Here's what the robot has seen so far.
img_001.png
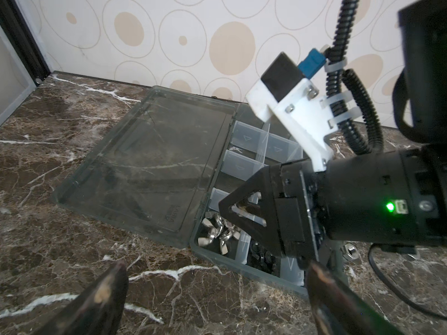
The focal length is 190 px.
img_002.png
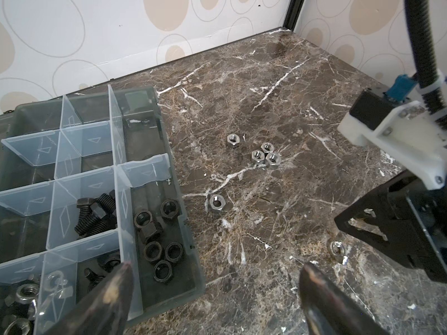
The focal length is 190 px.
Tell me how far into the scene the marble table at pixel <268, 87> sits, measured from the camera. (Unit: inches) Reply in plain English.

The marble table at pixel <268, 87> lies at roughly 16.8 inches from the camera.

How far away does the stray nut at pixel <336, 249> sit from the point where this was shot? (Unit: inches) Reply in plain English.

From the lens, the stray nut at pixel <336, 249> is about 10.0 inches away.

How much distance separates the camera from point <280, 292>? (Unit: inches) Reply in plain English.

From where the picture was taken, point <280, 292> is about 8.7 inches away.

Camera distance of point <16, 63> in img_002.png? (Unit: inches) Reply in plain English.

In camera coordinates, point <16, 63> in img_002.png has a depth of 12.2 inches.

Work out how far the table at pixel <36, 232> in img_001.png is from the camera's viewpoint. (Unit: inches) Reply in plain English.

Looking through the camera, the table at pixel <36, 232> in img_001.png is about 9.1 inches away.

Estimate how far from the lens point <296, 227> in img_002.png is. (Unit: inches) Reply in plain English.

The estimated depth of point <296, 227> in img_002.png from the camera is 10.3 inches.

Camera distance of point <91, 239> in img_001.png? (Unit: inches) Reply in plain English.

Seen from the camera, point <91, 239> in img_001.png lies at a depth of 9.5 inches.

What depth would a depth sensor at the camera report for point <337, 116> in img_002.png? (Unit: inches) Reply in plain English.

Point <337, 116> in img_002.png appears at a camera distance of 15.6 inches.

